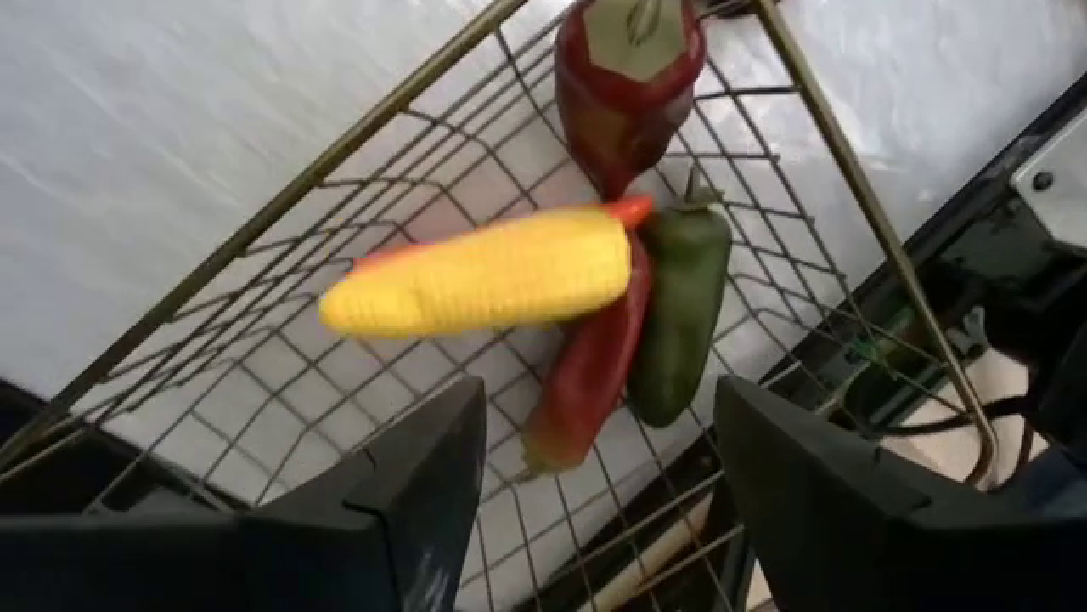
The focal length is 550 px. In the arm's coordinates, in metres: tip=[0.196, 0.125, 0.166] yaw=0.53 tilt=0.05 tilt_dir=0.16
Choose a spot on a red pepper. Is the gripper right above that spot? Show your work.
Red pepper: pixel (585, 378)
Going straight down, the gripper lands at: (567, 264)
Error right in the image ≈ 0.011 m
Error up in the image ≈ -0.059 m
Image right, in the arm's axes = (cos(yaw), sin(yaw)) = (cos(0.53), sin(0.53)) = (0.863, 0.506)
Image up, in the arm's axes = (-sin(yaw), cos(yaw)) = (-0.506, 0.863)
Move = error right × image right + error up × image up = 0.011 × (0.863, 0.506) + (-0.059) × (-0.506, 0.863) = (0.039, -0.045) m
Target = tip + move = (0.196, 0.125) + (0.039, -0.045) = (0.235, 0.080) m
Length of the move = √(0.039² + (-0.045)²) = 0.060 m
Lined up (within 0.02 m)? 0.060 ≥ 0.02, so no
